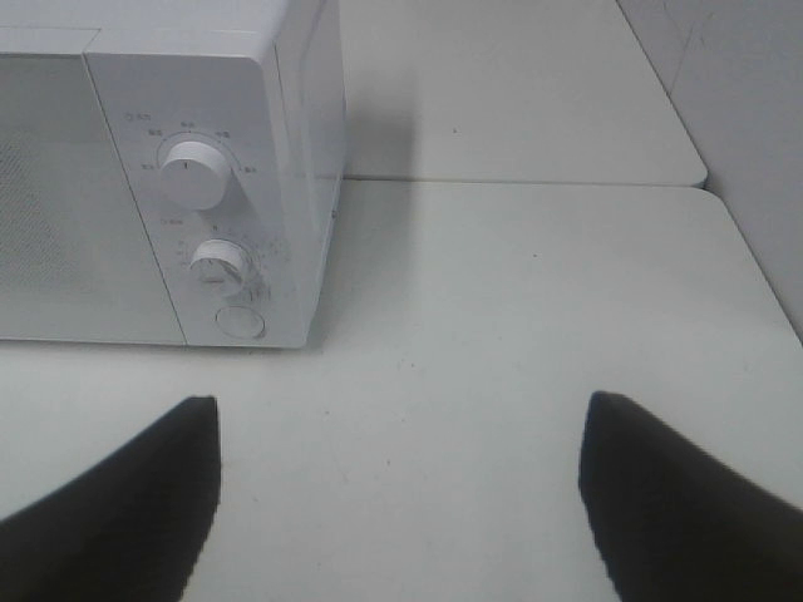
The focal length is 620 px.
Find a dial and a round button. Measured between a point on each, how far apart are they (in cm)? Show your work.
Dial: pixel (221, 266), depth ≈ 40.3 cm
Round button: pixel (241, 322), depth ≈ 46.6 cm
Gap in the image plane ≈ 4.1 cm
Depth gap = 46.6 - 40.3 = 6.3 cm
Total distance = √(gap in the image plane² + depth gap²) = √(4.1² + 6.3²) = 7.5 cm
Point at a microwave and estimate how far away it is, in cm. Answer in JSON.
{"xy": [173, 131], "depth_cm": 35.4}
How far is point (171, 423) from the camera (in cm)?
10.3
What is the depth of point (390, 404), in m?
0.47
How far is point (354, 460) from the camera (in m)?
0.44
